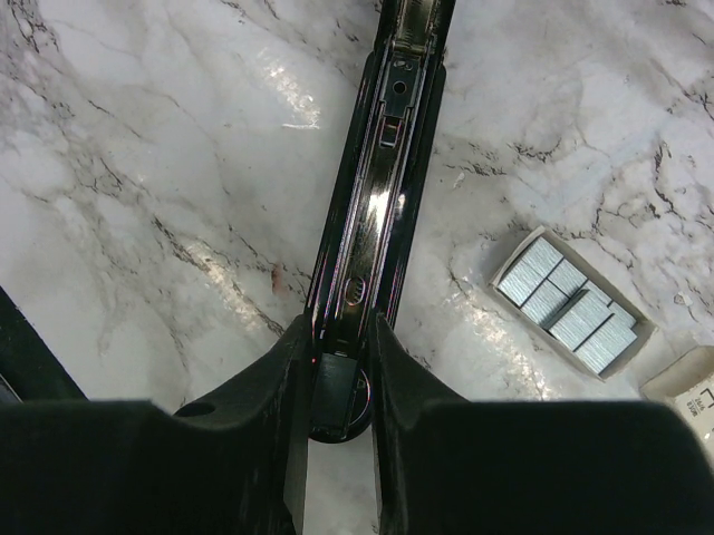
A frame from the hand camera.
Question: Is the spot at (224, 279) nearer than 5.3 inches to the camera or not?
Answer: Nope.

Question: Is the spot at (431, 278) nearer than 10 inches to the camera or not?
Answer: Yep.

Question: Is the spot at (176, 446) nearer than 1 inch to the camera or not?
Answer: Nope.

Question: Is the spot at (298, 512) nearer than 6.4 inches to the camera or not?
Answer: Yep.

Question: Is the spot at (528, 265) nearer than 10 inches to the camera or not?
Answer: Yep.

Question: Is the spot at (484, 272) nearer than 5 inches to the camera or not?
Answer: Nope.

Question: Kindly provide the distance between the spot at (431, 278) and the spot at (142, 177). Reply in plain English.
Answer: It comes to 4.8 inches.

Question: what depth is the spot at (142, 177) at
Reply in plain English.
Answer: Around 6.9 inches.

